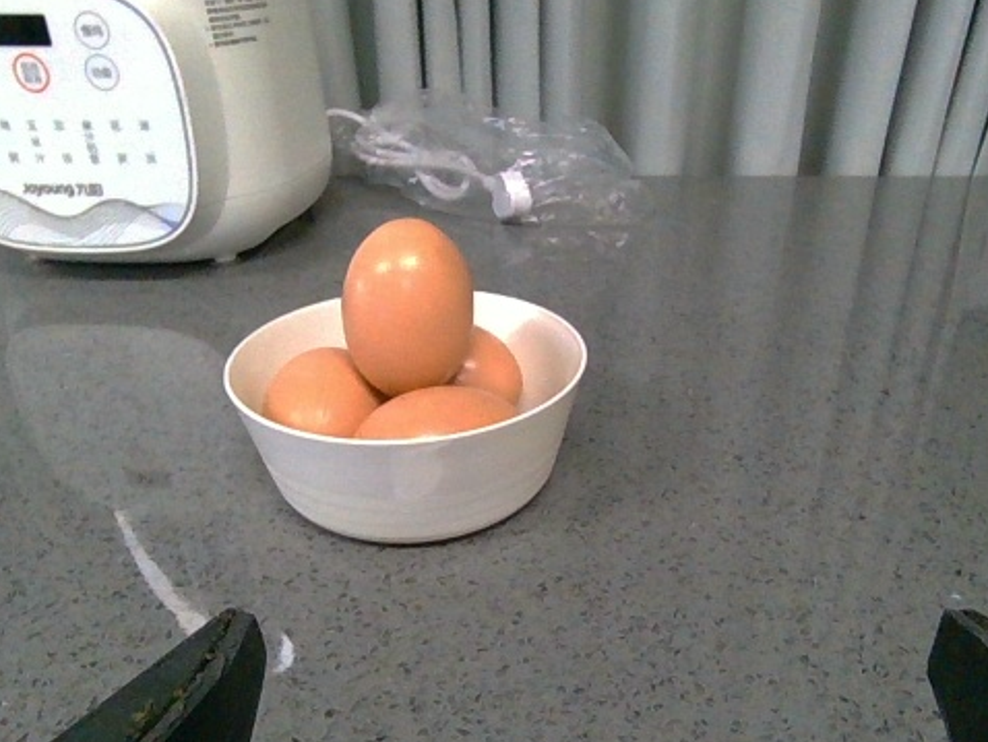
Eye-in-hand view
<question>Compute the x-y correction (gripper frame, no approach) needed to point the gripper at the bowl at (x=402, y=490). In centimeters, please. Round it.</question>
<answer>Left 4 cm and down 6 cm</answer>
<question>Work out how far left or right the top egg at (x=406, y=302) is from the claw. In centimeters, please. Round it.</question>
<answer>Left 4 cm</answer>
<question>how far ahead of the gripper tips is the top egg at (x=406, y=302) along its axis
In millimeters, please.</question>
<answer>163 mm</answer>
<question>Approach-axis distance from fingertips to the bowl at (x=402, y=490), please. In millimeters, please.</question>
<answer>121 mm</answer>
